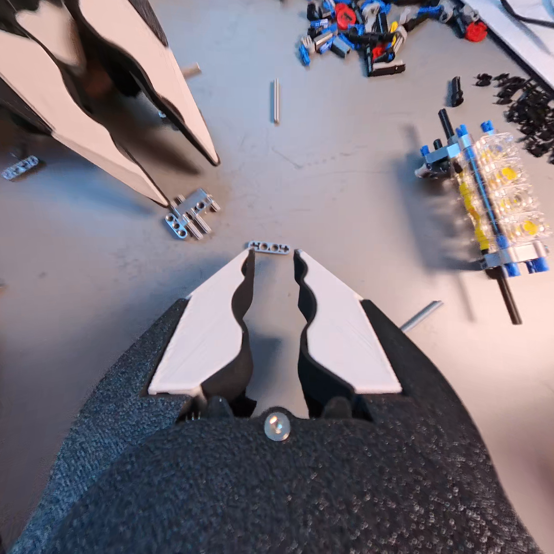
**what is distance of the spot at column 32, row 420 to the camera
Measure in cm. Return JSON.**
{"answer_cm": 16.6}

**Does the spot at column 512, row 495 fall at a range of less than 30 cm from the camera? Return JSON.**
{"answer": true}

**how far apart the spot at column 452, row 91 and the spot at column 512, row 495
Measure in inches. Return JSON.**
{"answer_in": 11.1}

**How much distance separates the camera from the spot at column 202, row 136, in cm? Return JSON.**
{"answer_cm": 15.6}

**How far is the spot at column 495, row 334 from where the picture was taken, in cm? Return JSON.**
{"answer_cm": 15.4}

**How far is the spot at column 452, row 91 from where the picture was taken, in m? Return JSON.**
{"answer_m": 0.186}

